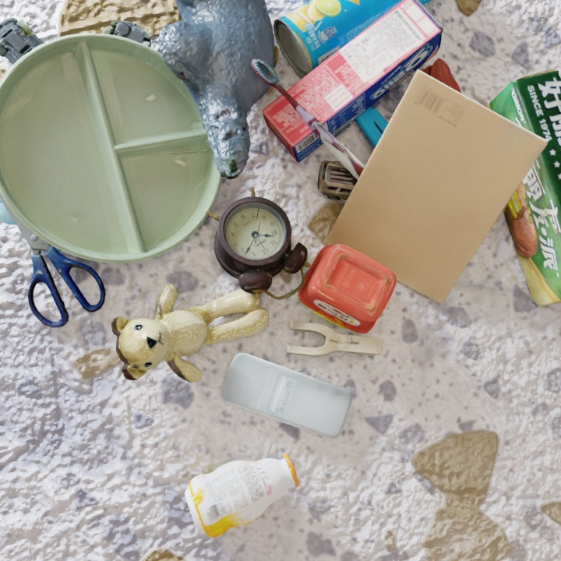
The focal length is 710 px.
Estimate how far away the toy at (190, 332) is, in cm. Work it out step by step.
Opposite edges: (112, 321), (266, 326)
Actual size ~ 15.7 cm
Apparent size = sqrt((266 - 112)**2 + (326 - 321)**2) = 154 px
Distance = focal length * actual size / apparent size = 710 * 15.7 / 154 = 72.4 cm
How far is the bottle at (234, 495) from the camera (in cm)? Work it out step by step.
Opposite edges: (190, 513), (294, 467)
Actual size ~ 11.4 cm
Apparent size = sqrt((294 - 190)**2 + (513 - 467)**2) = 114 px
Distance = focal length * actual size / apparent size = 710 * 11.4 / 114 = 71.0 cm
